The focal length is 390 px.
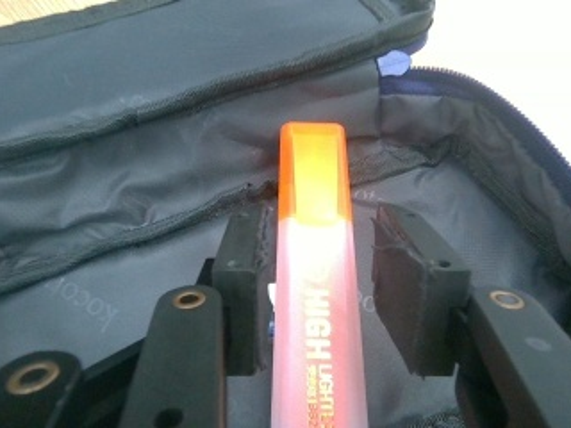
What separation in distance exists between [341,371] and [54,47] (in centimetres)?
17.6

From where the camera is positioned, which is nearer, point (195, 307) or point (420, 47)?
point (195, 307)

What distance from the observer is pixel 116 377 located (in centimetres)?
6.1

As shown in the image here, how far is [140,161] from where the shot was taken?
142mm

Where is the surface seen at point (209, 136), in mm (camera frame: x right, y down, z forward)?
(-28, -29, 144)

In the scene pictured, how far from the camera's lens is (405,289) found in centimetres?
7.9

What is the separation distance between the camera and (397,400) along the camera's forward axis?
0.371ft

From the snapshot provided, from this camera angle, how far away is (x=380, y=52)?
0.146 metres

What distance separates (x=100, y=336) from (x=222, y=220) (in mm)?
56

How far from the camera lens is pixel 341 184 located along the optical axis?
10.7 cm

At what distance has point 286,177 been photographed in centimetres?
11.1

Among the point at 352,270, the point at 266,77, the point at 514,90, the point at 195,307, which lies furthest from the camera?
the point at 514,90

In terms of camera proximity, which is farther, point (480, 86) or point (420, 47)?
point (420, 47)

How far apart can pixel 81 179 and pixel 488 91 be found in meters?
0.146

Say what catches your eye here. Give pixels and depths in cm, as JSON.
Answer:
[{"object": "orange highlighter", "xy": [316, 268], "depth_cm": 9.2}]

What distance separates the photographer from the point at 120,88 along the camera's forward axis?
0.468 ft

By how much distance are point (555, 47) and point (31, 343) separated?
270 mm

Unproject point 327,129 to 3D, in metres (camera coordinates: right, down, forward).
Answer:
(0.014, -0.027, 0.125)
